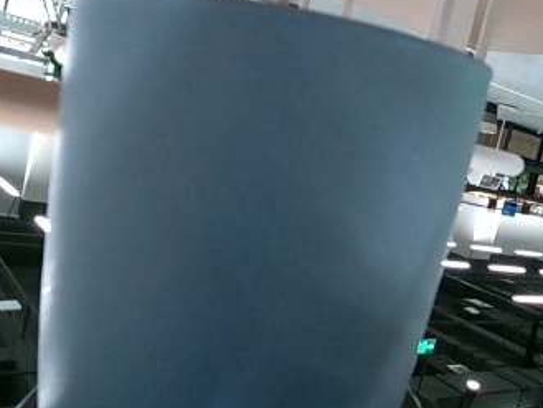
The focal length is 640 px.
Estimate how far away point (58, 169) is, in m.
0.104
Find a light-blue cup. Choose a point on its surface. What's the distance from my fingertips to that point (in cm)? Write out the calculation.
Where the fingertips would meet: at (227, 382), depth ~ 16.4 cm
Light-blue cup: at (259, 170), depth ~ 8.9 cm
Forward = object depth - fingertip depth = 8.9 - 16.4 = -7.5 cm
Right of the fingertips ~ 0.9 cm
Down from the fingertips ~ -5.8 cm
Straight-line distance = sqrt(forward**2 + right**2 + down**2) = sqrt((-7.5)**2 + 0.9**2 + (-5.8)**2) = 9.5 cm
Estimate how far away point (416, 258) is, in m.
0.102
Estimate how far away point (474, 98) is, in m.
0.100
